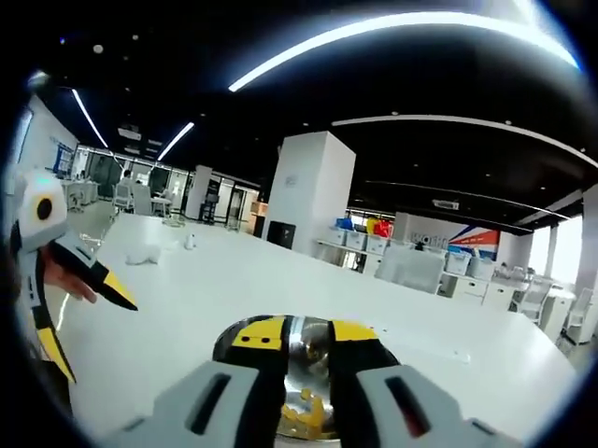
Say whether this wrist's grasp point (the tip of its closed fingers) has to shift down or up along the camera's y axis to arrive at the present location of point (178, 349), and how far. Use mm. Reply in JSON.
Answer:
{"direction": "down", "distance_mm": 133}

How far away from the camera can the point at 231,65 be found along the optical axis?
1852 mm

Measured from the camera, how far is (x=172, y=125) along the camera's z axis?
11.839 feet

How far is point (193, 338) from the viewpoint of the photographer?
249 millimetres

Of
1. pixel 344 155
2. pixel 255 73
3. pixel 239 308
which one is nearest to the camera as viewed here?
pixel 239 308

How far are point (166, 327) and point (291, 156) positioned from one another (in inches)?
139.24

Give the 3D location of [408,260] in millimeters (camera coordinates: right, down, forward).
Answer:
(717, 251, 1253)

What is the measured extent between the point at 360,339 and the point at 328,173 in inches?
128.23

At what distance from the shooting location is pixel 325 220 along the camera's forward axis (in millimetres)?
3273

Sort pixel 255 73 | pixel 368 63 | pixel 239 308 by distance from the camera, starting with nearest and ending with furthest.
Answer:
pixel 239 308
pixel 368 63
pixel 255 73

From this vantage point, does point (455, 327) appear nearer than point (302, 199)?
Yes

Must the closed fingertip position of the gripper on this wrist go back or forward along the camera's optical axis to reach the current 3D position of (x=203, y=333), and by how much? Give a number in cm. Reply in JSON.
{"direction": "forward", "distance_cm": 14.5}

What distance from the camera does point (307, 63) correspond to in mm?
1769

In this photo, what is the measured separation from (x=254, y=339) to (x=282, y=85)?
9.891 feet

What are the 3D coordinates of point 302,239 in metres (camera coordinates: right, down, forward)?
(-0.079, 0.212, 3.021)

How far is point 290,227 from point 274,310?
2.574 meters

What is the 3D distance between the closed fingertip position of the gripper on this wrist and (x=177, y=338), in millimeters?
277

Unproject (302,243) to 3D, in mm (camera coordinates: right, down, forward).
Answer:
(-79, 269, 3011)

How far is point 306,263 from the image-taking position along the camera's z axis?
1094mm

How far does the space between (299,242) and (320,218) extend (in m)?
0.519

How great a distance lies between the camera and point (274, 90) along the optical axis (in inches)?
94.33

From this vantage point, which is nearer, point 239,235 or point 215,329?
point 215,329

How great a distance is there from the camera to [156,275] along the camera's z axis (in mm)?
411

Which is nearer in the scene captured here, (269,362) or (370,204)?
(269,362)

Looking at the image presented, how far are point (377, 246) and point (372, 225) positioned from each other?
0.290m

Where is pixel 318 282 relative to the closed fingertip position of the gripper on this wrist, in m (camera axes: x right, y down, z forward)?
(0.032, 0.175, 0.648)

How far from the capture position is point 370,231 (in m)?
2.453
